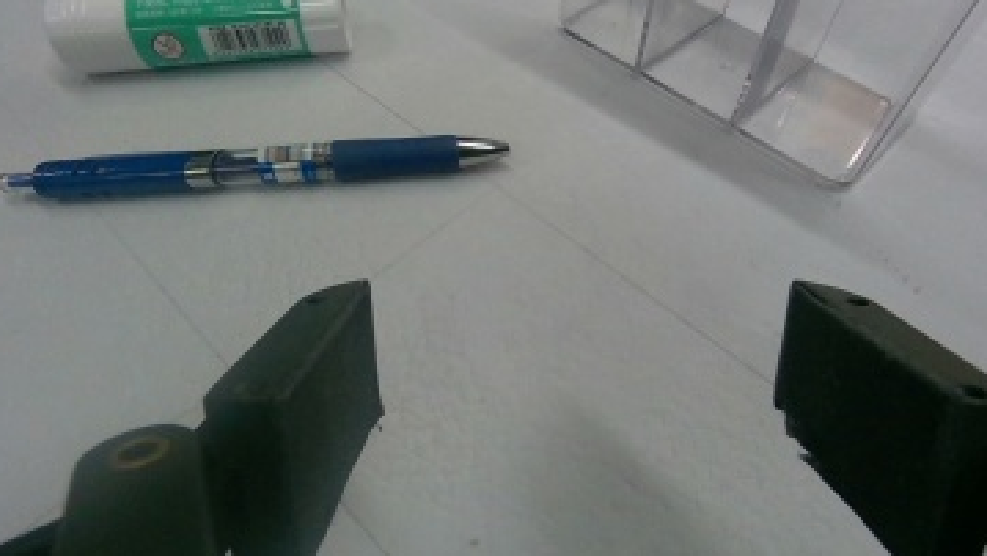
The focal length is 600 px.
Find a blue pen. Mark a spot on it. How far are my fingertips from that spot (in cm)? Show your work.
Where the fingertips would meet: at (571, 320), depth ≈ 11.2 cm
Blue pen: at (254, 166), depth ≈ 18.3 cm
Ahead = object depth - fingertip depth = 18.3 - 11.2 = 7.1 cm
Right of the fingertips ≈ -9.2 cm
Down from the fingertips ≈ -4.3 cm
Distance = sqrt(ahead^2 + right^2 + down^2) = sqrt(7.1^2 + (-9.2)^2 + (-4.3)^2) = 12.4 cm
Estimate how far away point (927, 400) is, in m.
0.069
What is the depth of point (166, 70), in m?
0.225
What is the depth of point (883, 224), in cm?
19.1
